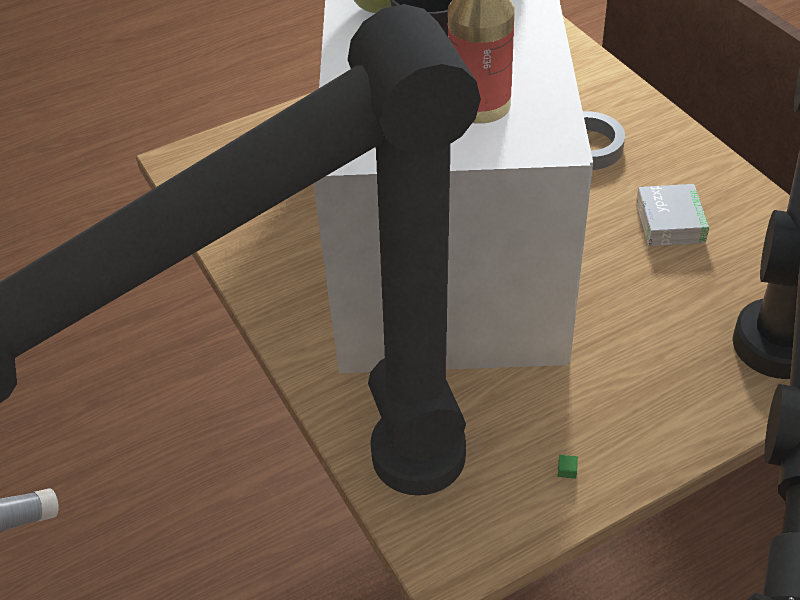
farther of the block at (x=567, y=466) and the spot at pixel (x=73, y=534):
spot at pixel (x=73, y=534)
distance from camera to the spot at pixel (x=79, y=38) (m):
2.94
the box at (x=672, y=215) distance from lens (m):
1.39
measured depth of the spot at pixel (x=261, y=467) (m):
1.94
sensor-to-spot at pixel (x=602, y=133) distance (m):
1.55
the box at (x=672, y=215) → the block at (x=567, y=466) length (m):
0.41
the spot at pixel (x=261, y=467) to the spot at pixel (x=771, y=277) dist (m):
1.09
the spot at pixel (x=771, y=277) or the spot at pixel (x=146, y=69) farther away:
spot at pixel (x=146, y=69)
